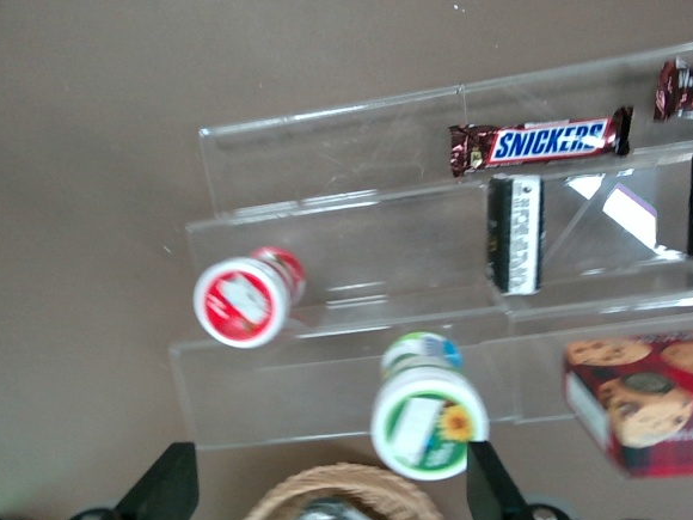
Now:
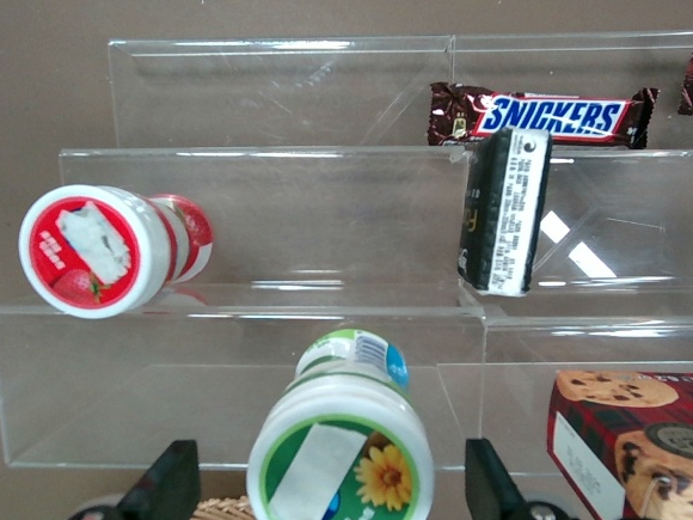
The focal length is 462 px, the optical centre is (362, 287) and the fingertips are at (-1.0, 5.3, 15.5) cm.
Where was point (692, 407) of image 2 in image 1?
[654, 361]
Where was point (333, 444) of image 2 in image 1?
[421, 408]
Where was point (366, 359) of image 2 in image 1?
[431, 353]
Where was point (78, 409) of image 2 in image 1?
[238, 406]
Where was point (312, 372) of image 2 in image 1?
[400, 366]
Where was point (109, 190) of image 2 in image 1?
[247, 262]
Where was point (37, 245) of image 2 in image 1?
[208, 305]
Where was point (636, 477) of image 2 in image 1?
[610, 409]
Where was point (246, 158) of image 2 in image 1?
[320, 213]
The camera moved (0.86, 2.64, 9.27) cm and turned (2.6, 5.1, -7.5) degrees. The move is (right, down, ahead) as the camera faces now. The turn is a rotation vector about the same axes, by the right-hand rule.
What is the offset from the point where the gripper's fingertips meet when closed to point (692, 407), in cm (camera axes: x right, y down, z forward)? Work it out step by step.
In image 1: (654, 361)
Lens distortion: small
Corrected for the turn = (654, 361) rotated by (-2.6, -5.1, 7.5) degrees = (589, 412)
Disparity in x = 589 - 692 = -103 px
Pixels from centre = 589 - 362 = 227 px
Depth = (focal length × move right - pixels from centre × move ahead) / disparity = (462 × 0.86 - 227 × 9.27) / (-103) = (397.32 - 2104.29) / (-103) = -1706.97 / (-103) = 16.6 cm
Right of the camera = (x - centre x) × depth / focal length = (692 - 362) × 16.6 / 462 = 11.9 cm
Down from the camera = (y - centre y) × depth / focal length = (407 - 287) × 16.6 / 462 = 4.3 cm
From the fingertips = (right, down, depth) - fingertips = (11.9, 4.3, 16.6) - (-1.0, 5.3, 15.5) = (12.9, -1.0, 1.1) cm
Between the fingers? no
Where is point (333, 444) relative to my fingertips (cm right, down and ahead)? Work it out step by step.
In image 1: (421, 408)
Lens distortion: small
Corrected for the turn = (421, 408) rotated by (-2.6, -5.1, 7.5) degrees = (362, 434)
Disparity in x = 362 - 333 = 29 px
Pixels from centre = 362 - 362 = 0 px
Depth = (focal length × move right - pixels from centre × move ahead) / disparity = (462 × 0.86 - 0 × 9.27) / 29 = (397.32 - 0) / 29 = 397.32 / 29 = 13.7 cm
Right of the camera = (x - centre x) × depth / focal length = (333 - 362) × 13.7 / 462 = -0.9 cm
Down from the camera = (y - centre y) × depth / focal length = (444 - 287) × 13.7 / 462 = 4.7 cm
From the fingertips = (right, down, depth) - fingertips = (-0.9, 4.7, 13.7) - (-1.0, 5.3, 15.5) = (0.1, -0.6, -1.8) cm
Between the fingers? yes
